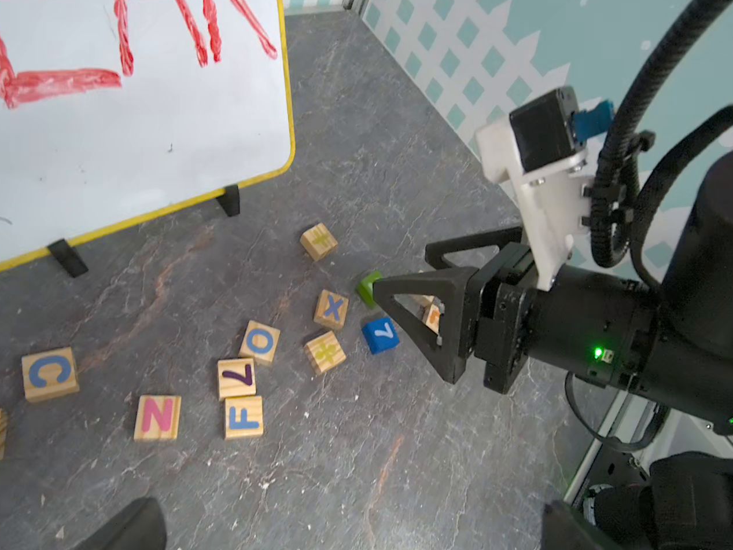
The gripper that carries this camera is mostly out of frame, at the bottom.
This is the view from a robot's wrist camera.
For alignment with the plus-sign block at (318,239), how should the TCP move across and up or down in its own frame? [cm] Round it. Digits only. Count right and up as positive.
[-3, -5]
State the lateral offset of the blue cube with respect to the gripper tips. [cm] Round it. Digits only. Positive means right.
3
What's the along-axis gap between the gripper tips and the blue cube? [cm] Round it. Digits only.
28
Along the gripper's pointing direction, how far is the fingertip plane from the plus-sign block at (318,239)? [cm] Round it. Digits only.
35
